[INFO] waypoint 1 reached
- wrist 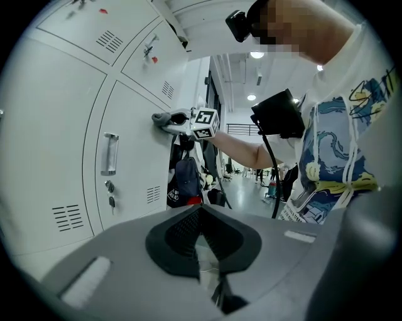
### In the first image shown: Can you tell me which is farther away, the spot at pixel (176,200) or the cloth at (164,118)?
The spot at pixel (176,200)

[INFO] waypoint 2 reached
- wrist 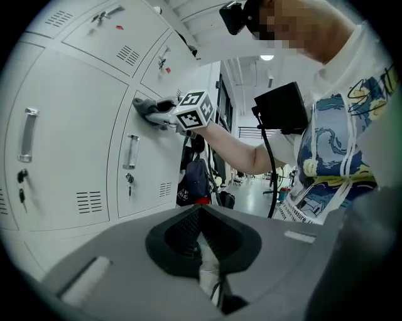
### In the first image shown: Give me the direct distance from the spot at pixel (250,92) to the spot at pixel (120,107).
Approx. 5.53 m

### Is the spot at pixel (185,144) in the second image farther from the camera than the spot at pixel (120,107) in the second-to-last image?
Yes

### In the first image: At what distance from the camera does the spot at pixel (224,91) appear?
Approx. 3.81 m

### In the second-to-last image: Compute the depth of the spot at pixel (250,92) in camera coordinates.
Approx. 3.83 m

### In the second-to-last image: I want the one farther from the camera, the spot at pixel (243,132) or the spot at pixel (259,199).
The spot at pixel (243,132)

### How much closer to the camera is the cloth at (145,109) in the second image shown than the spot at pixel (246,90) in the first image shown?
3.54 m

